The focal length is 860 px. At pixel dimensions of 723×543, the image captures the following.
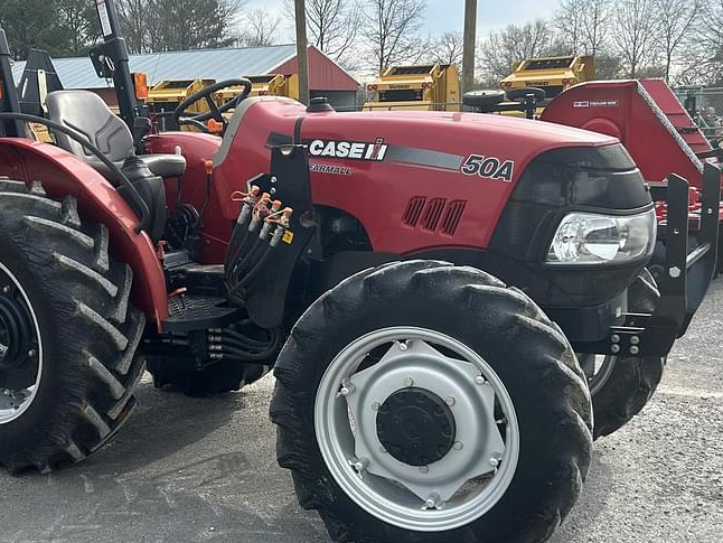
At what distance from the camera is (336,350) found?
109 inches

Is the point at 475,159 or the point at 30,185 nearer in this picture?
the point at 475,159

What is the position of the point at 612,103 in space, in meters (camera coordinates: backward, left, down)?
(-8.54, -2.35, -1.57)

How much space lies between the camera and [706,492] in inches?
139

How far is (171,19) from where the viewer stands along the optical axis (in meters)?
47.0

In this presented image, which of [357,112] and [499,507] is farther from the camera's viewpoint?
[357,112]

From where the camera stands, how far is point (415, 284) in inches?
106

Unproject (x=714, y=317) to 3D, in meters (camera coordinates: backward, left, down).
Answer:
(-6.68, -2.59, 0.35)

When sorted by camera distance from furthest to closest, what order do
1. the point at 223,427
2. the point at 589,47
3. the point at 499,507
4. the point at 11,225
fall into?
1. the point at 589,47
2. the point at 223,427
3. the point at 11,225
4. the point at 499,507

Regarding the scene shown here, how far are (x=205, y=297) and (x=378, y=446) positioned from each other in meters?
1.35

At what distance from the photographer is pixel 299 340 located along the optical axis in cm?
281

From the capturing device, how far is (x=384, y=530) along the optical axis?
276 cm

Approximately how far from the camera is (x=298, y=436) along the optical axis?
283cm

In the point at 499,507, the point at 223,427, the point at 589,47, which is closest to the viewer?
the point at 499,507

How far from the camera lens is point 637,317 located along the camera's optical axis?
3182mm

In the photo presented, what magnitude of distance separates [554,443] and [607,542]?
75 centimetres

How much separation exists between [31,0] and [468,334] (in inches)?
2254

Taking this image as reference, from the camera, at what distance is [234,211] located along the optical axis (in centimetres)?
372

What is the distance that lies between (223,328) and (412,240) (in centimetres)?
100

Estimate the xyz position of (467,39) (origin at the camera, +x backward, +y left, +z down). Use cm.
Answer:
(-1587, -184, -410)

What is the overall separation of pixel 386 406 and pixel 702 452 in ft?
6.11

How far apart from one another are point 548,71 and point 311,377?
20807 mm
